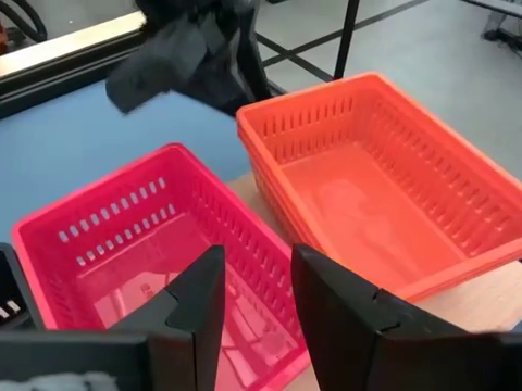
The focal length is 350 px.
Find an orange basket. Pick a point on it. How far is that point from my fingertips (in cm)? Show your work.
Where the fingertips would meet: pixel (257, 257), depth ≈ 10.9 cm
Orange basket: pixel (385, 196), depth ≈ 25.9 cm
Ahead = object depth - fingertip depth = 25.9 - 10.9 = 15.0 cm
Right of the fingertips ≈ 10.9 cm
Down from the fingertips ≈ -2.0 cm
Straight-line distance = sqrt(ahead^2 + right^2 + down^2) = sqrt(15.0^2 + 10.9^2 + (-2.0)^2) = 18.6 cm
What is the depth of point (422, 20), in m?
2.30
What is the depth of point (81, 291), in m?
0.24
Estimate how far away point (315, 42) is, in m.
2.20
